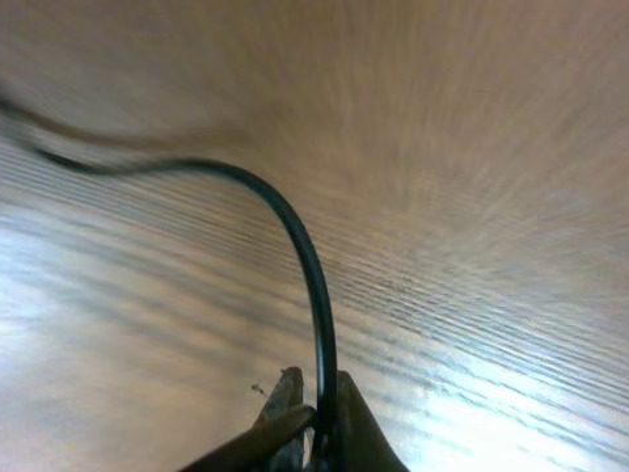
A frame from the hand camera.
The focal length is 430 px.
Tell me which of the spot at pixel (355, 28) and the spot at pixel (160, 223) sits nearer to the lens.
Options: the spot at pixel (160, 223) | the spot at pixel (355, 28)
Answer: the spot at pixel (355, 28)
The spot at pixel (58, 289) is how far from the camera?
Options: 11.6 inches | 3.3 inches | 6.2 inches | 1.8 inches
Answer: 6.2 inches
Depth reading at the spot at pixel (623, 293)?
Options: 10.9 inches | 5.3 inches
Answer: 5.3 inches
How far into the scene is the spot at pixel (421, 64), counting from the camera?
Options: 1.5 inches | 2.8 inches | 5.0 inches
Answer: 5.0 inches
